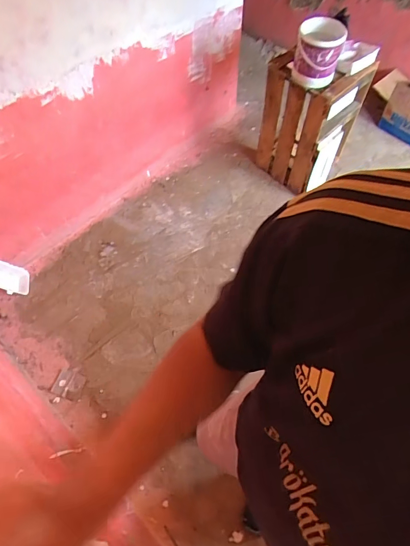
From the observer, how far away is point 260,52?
2505 mm

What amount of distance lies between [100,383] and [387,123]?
2158 millimetres

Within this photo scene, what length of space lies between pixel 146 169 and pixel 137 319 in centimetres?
81.6

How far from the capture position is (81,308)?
1.608 m

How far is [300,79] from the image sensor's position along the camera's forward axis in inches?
63.07

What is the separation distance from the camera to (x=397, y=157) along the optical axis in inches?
90.06

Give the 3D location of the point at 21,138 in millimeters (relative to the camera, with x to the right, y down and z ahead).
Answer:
(-656, -479, 1365)

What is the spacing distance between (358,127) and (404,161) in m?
0.331

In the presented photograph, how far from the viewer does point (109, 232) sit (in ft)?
6.015

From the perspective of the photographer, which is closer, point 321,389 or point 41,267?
point 321,389

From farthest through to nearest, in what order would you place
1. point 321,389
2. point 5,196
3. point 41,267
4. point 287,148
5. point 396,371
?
1. point 287,148
2. point 41,267
3. point 5,196
4. point 396,371
5. point 321,389

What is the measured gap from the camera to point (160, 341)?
61.67 inches

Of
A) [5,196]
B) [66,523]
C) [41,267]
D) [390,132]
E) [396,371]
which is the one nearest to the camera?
[66,523]

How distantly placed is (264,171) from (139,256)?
844 mm

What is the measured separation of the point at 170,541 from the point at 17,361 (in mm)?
861

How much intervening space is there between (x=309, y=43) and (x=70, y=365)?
1598mm

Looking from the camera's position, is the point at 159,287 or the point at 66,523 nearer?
the point at 66,523

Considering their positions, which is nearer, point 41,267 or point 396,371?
point 396,371

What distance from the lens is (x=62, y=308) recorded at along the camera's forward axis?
5.422 feet

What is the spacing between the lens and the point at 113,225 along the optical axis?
184.7 cm

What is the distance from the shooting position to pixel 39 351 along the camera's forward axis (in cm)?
156.1

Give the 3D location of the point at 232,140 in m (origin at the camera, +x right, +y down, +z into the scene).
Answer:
(0.152, -0.742, 2.139)

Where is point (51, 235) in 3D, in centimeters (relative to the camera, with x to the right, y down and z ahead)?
(-70.4, -17.2, 175.6)
